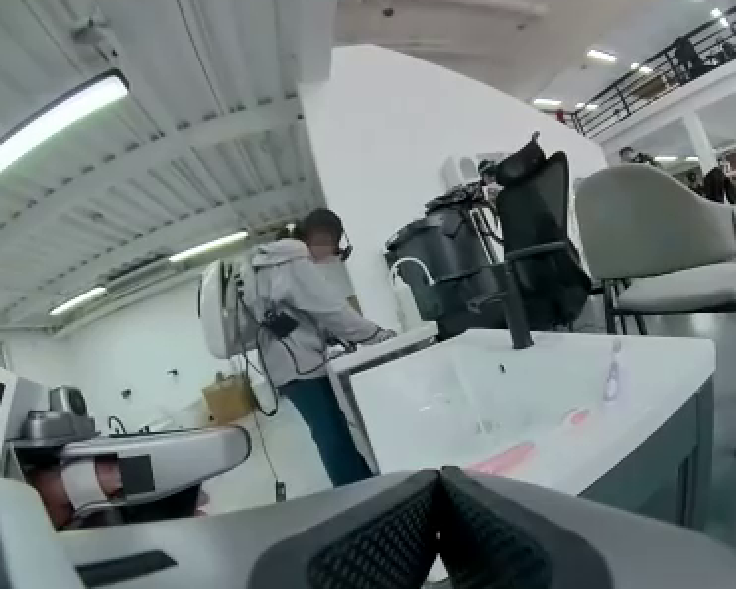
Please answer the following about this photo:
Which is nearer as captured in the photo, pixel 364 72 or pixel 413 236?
pixel 413 236

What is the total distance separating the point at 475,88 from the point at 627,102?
3715mm

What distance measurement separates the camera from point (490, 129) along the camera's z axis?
2.99 meters

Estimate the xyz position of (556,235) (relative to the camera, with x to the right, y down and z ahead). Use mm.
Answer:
(714, -247, 1003)

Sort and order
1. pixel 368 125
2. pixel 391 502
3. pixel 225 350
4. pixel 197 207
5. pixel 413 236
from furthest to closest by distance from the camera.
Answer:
pixel 197 207, pixel 368 125, pixel 413 236, pixel 225 350, pixel 391 502

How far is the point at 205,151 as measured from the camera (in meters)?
2.68

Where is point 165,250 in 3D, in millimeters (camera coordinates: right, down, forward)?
(-2844, -630, 4036)

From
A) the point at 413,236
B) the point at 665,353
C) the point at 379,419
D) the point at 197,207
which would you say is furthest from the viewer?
the point at 197,207

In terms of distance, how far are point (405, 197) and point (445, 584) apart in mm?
2614

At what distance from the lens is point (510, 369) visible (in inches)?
17.94

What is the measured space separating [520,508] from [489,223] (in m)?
1.73

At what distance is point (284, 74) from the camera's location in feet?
6.82

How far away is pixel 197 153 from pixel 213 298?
214.0 cm

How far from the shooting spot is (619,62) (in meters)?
3.61

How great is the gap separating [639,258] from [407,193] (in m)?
2.20

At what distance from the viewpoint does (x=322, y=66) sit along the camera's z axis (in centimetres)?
184.3

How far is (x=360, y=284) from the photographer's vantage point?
194.0 cm

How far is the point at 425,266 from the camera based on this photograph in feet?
4.87

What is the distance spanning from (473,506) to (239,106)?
2.94 metres

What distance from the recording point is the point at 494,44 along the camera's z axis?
509.2cm

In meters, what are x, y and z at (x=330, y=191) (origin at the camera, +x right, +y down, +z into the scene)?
(-0.262, -0.682, 2.004)

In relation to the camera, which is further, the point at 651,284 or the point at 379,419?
the point at 651,284
